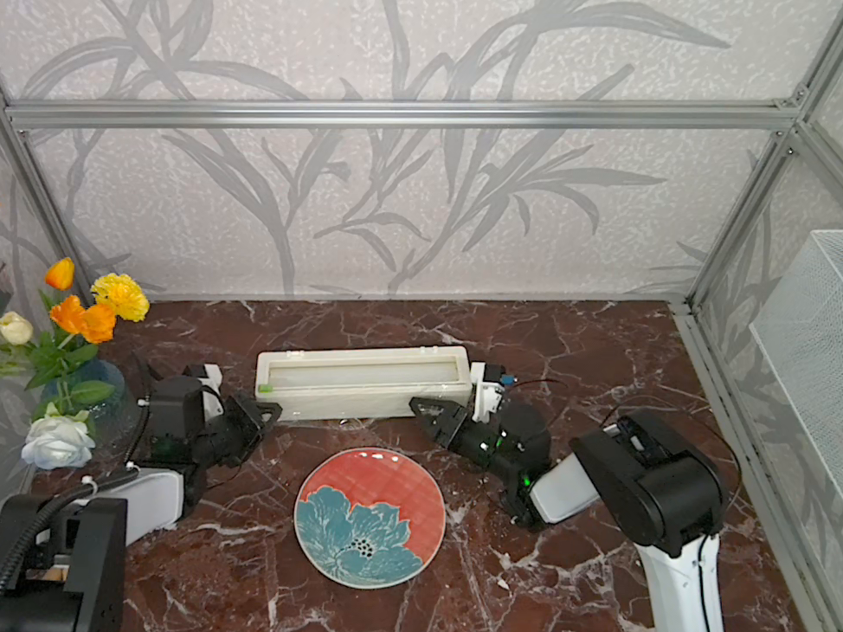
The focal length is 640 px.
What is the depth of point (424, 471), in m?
0.96
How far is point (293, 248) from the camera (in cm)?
118.3
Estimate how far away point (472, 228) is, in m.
1.16
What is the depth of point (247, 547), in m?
0.92
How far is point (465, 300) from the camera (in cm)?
124.1
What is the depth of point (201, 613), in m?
0.86
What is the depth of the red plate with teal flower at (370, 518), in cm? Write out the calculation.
Edge pixels: (337, 455), (402, 580)
Physical size ≈ 20.8 cm
Apparent size = √((402 − 337)² + (580 − 455)²) = 141 px
Distance = focal length × physical size / apparent size = 640 × 20.8 / 141 = 94.4 cm
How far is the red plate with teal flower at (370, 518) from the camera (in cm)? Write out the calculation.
Edge pixels: (304, 552), (436, 484)
Physical size ≈ 21.7 cm
Apparent size = √((436 − 304)² + (552 − 484)²) = 148 px
Distance = focal length × physical size / apparent size = 640 × 21.7 / 148 = 93.8 cm
